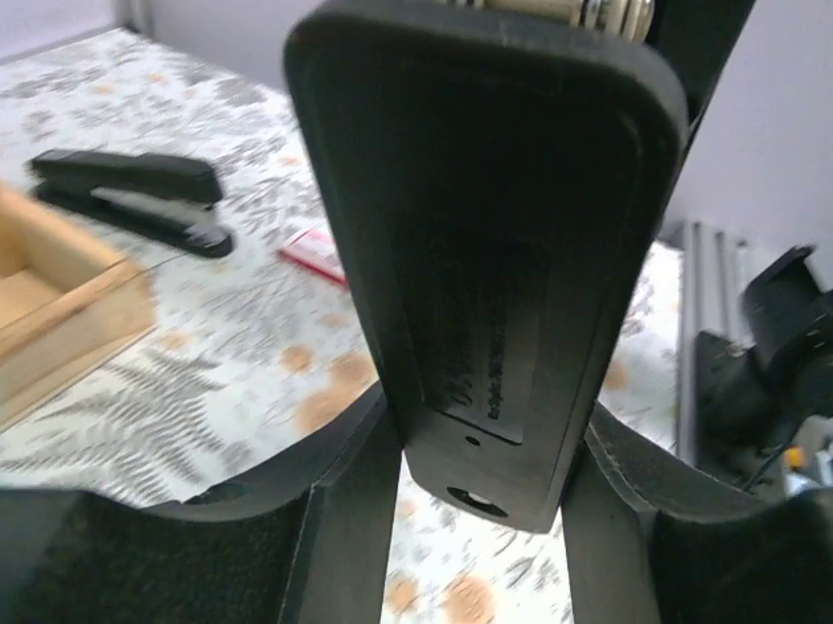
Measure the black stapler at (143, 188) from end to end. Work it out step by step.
True span ≈ 13.5 cm
Edges: (41, 153), (215, 213)
Apparent span = √((215 − 41)² + (213 − 153)²) = 184 px
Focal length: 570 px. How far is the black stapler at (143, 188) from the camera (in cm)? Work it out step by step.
Depth = focal length × true span / apparent span = 570 × 13.5 / 184 = 41.8 cm
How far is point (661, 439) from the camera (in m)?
0.44
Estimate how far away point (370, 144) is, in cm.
6.1
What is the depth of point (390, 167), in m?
0.06
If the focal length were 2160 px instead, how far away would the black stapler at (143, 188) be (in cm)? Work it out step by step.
Depth = focal length × true span / apparent span = 2160 × 13.5 / 184 = 158.5 cm
